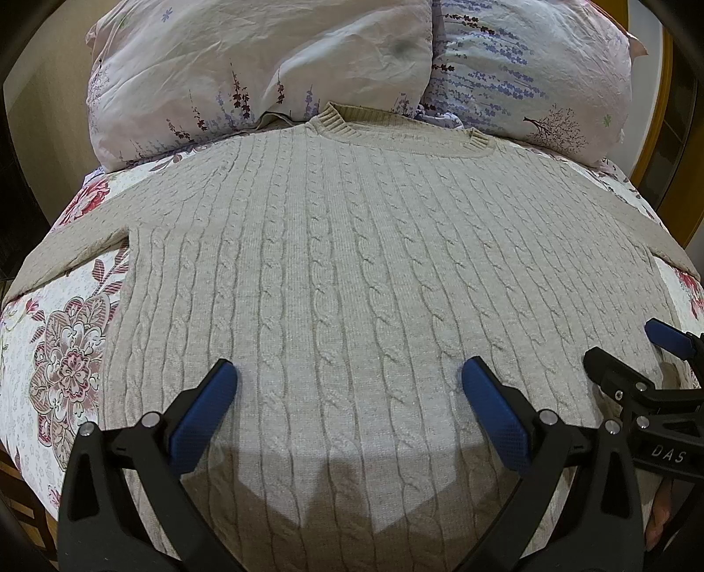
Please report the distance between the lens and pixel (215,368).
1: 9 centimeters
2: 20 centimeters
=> 1
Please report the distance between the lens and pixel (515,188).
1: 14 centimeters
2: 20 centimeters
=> 2
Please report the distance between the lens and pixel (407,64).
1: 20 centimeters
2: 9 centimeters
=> 1
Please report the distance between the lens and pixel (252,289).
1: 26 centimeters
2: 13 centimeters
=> 2
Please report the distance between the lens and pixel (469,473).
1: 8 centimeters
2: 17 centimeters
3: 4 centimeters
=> 1
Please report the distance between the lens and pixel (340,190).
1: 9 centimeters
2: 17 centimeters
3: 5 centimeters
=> 2
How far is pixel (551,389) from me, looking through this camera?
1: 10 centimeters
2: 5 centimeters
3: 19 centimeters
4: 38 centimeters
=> 1
